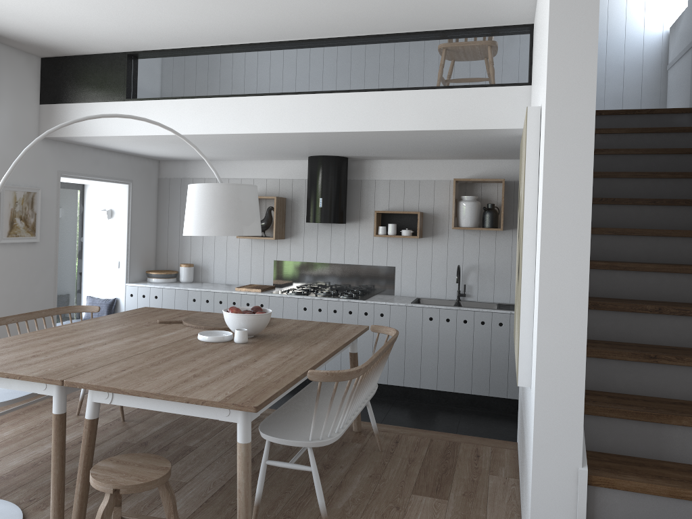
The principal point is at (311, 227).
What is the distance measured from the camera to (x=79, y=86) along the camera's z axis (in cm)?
509

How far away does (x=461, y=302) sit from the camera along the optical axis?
19.2 ft

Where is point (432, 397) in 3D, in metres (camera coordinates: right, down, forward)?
(1.12, 1.56, 5.48)

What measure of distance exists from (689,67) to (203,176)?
189 inches

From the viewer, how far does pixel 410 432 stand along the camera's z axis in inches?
168

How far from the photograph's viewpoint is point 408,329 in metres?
5.55

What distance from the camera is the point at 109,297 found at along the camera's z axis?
21.6 feet

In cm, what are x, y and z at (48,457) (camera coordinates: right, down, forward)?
(-160, 140, 365)

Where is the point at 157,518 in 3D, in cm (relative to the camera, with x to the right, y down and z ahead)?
(-64, 122, 250)

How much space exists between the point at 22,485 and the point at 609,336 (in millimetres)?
3196

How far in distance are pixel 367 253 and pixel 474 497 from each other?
322 cm

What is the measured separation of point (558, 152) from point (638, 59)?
13.1 ft

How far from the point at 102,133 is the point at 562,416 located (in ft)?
13.6

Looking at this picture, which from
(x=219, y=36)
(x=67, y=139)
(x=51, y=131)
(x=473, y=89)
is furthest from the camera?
(x=67, y=139)

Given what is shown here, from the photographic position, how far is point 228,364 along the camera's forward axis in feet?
9.95

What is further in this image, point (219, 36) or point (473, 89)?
point (219, 36)

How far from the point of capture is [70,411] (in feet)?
14.8

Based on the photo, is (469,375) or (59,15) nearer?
(59,15)

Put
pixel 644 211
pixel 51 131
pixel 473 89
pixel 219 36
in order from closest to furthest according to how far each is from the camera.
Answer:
pixel 51 131 → pixel 644 211 → pixel 473 89 → pixel 219 36

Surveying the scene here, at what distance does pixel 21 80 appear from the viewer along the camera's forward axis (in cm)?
502

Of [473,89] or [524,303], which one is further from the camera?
[473,89]

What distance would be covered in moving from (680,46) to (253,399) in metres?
4.75

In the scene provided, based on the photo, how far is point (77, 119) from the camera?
3.01 m
